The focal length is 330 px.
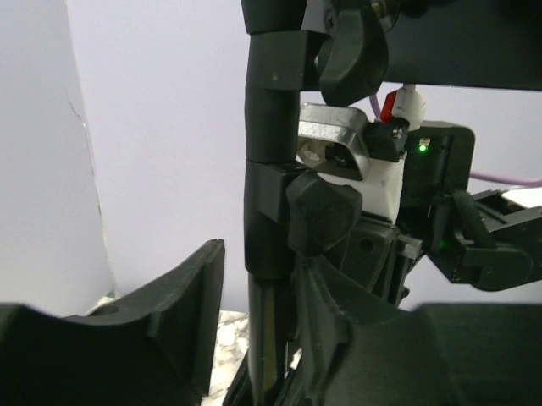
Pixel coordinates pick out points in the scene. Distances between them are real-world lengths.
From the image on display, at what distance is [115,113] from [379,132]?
60.1 centimetres

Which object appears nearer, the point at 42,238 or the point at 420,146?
the point at 420,146

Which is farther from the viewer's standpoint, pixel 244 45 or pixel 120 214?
pixel 120 214

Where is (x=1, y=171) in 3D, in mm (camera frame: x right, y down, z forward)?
(-399, -53, 480)

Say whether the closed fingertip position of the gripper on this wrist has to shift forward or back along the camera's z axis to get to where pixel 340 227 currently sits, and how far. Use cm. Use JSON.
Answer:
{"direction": "back", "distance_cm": 4.3}

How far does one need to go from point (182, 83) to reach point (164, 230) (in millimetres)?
304

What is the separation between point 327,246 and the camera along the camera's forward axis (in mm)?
108

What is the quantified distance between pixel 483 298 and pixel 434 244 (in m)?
0.51

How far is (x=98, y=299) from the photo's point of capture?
2.411 feet

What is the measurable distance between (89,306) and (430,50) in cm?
78.7

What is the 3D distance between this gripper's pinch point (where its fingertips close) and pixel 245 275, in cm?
58.2

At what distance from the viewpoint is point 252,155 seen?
0.399 ft

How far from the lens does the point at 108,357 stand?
0.166 ft

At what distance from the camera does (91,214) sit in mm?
690

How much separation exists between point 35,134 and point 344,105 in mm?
603

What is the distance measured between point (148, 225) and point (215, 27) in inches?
16.24

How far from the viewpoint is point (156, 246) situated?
0.73 meters

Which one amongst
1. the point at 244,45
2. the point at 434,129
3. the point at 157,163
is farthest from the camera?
the point at 157,163

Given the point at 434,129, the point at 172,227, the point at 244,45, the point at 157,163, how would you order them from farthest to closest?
the point at 172,227 → the point at 157,163 → the point at 244,45 → the point at 434,129

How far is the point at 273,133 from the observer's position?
0.382 ft

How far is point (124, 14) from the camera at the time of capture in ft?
1.86

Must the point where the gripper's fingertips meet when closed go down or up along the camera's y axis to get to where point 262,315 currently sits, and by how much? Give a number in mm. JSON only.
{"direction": "down", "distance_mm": 28}

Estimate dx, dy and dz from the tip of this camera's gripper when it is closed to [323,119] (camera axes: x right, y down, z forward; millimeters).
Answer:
(33, -65, 26)

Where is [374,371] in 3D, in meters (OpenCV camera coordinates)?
(0.013, 0.022, 0.044)

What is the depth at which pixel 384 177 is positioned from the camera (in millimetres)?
183

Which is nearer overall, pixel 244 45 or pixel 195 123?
pixel 244 45

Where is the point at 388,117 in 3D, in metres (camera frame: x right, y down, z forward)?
(0.060, -0.047, 0.175)
